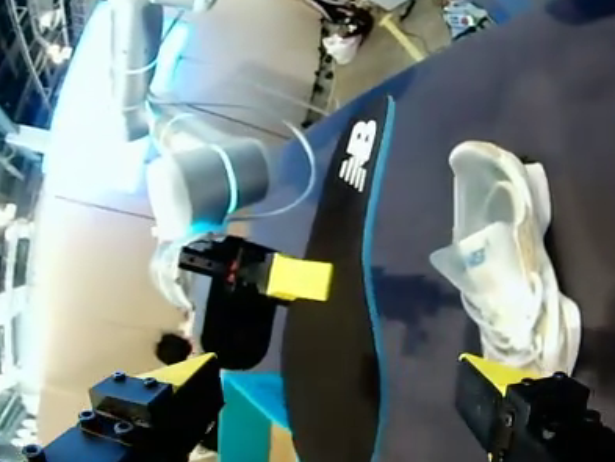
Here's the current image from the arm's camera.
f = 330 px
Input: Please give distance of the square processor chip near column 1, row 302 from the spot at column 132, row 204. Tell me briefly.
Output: I'd need a view that shows the square processor chip, and this one doesn't.
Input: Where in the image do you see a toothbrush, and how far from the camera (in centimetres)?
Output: I can't find the toothbrush in this picture.
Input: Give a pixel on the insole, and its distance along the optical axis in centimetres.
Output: column 327, row 321, 18.0 centimetres
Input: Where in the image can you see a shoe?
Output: column 506, row 259
